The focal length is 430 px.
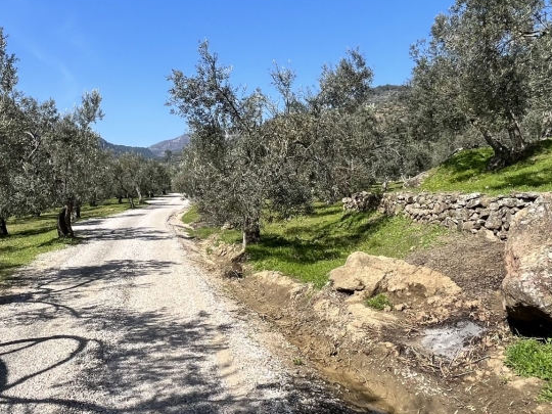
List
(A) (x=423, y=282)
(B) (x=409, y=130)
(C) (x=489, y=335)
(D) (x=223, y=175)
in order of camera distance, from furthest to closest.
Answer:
(B) (x=409, y=130)
(D) (x=223, y=175)
(A) (x=423, y=282)
(C) (x=489, y=335)

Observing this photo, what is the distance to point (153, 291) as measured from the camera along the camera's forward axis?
1434 centimetres

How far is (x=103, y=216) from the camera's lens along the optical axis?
48.3m

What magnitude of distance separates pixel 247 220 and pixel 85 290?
753cm

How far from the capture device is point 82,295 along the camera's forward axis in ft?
44.0

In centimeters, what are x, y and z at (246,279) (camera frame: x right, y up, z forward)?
(-139, -277, 1665)

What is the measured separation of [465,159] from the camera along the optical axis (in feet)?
118

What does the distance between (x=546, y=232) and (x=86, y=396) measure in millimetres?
9734

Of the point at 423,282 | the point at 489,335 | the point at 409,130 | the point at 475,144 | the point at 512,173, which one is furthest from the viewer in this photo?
the point at 475,144

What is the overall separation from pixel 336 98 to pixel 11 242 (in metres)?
23.0

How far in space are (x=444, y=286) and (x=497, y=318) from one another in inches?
62.8

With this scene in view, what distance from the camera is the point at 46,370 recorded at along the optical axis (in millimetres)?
7816

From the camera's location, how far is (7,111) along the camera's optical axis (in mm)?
21152

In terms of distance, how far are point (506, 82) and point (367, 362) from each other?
21.3 metres

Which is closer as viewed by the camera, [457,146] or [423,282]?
[423,282]

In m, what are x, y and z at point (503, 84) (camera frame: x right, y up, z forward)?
(11.35, 6.57, 26.07)

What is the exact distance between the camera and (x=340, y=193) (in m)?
20.1

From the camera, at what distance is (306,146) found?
757 inches

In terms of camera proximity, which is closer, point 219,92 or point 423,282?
point 423,282

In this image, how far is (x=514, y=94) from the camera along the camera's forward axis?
86.8 ft

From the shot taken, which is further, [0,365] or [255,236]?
[255,236]

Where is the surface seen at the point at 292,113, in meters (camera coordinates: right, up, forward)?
(0.38, 4.09, 19.28)

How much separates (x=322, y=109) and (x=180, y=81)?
6.89 m
